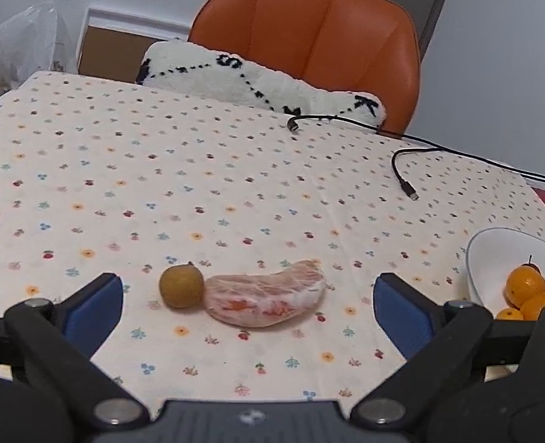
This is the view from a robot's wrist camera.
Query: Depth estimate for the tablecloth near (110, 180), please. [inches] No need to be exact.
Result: approximately 13 in
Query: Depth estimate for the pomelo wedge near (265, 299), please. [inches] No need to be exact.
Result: approximately 10 in
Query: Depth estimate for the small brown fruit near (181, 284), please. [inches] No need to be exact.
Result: approximately 10 in
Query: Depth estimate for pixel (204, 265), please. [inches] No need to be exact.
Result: approximately 11 in
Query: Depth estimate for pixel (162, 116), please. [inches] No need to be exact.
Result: approximately 17 in
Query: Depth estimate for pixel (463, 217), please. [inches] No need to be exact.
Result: approximately 18 in
